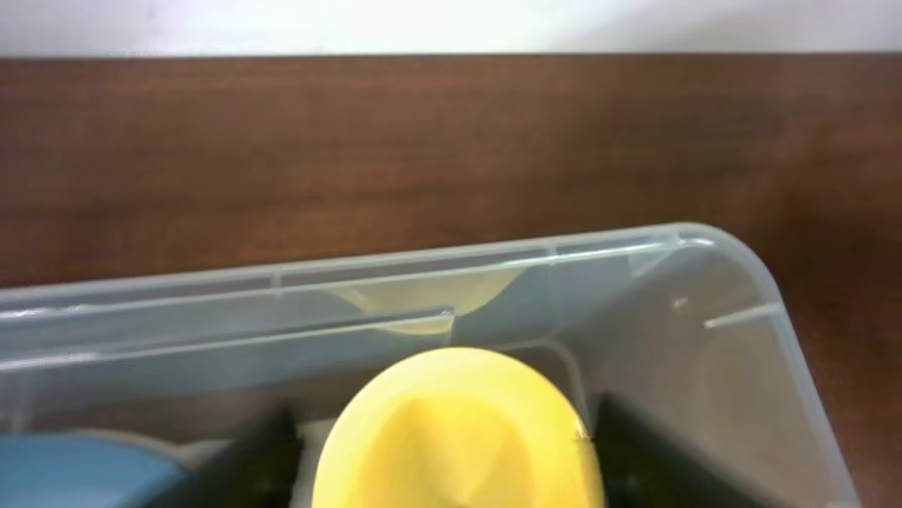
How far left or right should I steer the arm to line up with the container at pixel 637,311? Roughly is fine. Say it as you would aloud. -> eight centimetres right
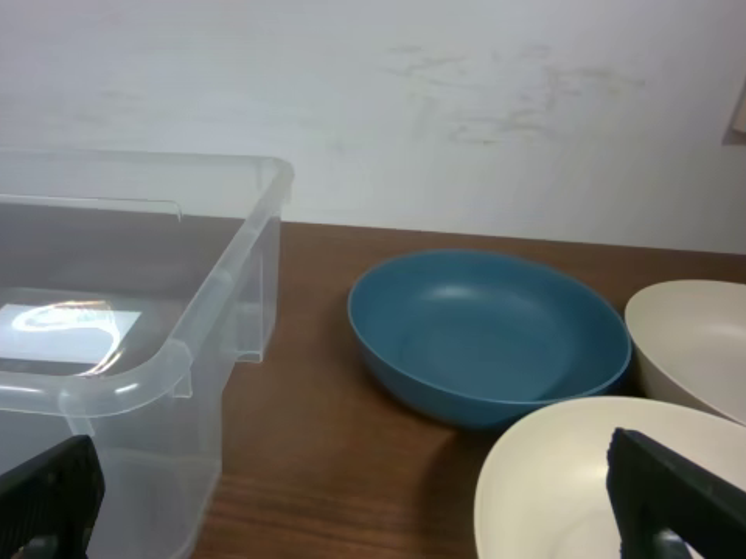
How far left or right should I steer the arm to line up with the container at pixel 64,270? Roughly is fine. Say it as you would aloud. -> twenty-five centimetres left
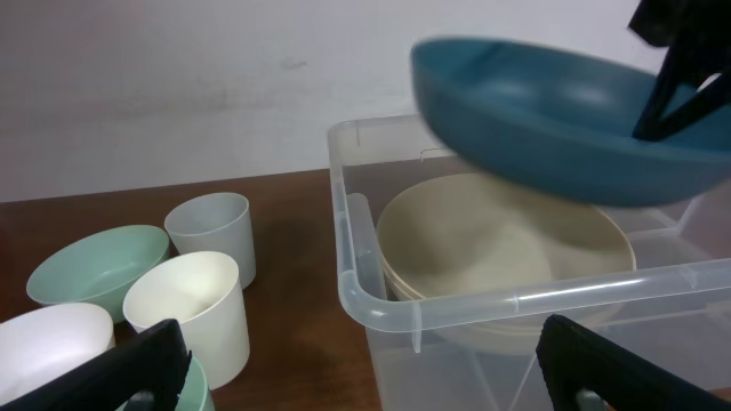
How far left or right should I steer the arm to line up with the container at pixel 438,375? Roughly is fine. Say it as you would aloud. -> four centimetres right
